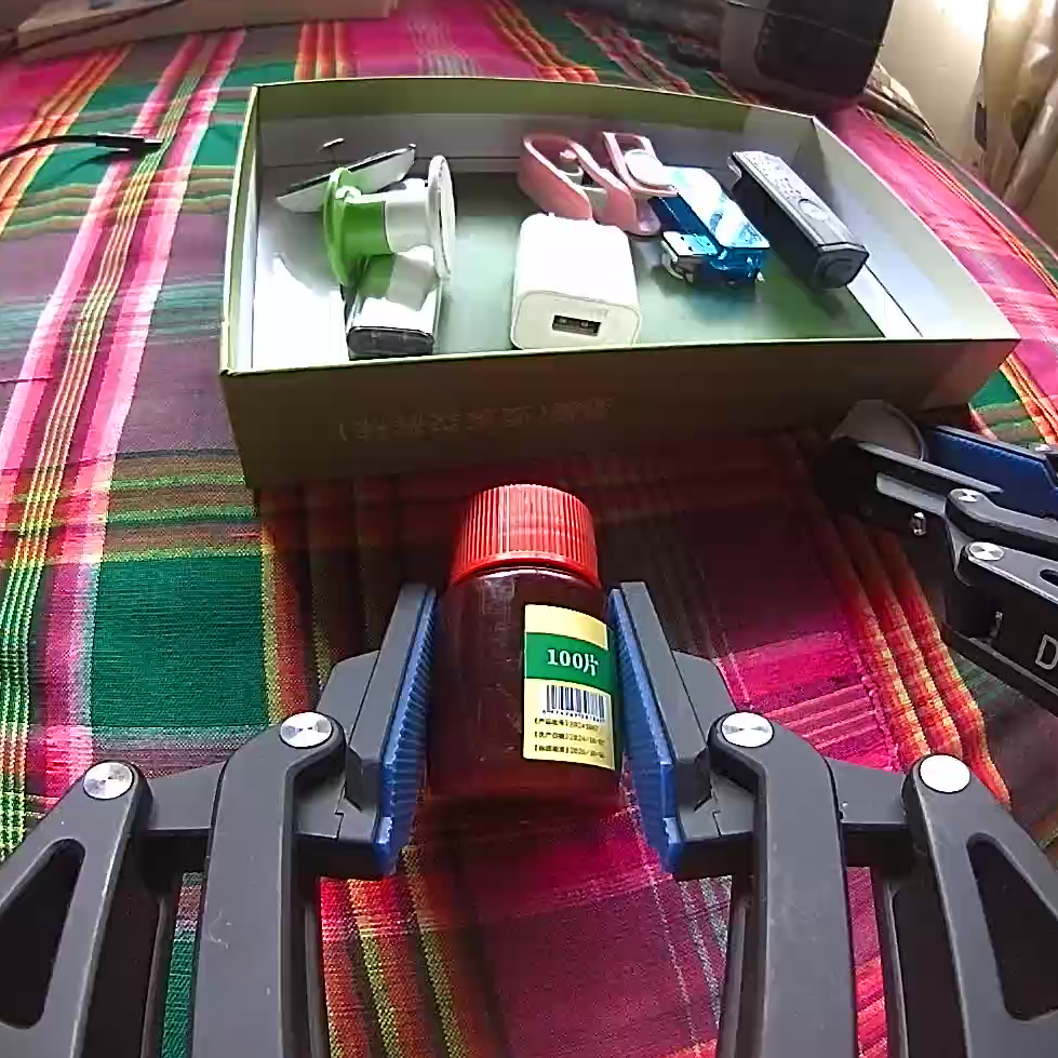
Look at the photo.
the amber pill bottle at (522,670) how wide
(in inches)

Maybe 1.1 in.

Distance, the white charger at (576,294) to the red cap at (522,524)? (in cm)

approx 7.3 cm

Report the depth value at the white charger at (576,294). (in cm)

That's 16.5 cm.

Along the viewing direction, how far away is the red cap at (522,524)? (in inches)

It's 4.5 in away.

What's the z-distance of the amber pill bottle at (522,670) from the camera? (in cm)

Its depth is about 9.4 cm.

